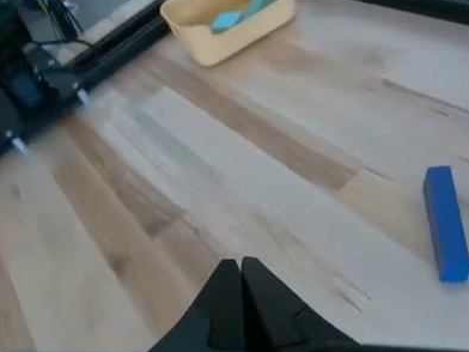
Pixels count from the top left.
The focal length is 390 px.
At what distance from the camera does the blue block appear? 24.5 centimeters
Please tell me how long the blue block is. 8.0 centimeters
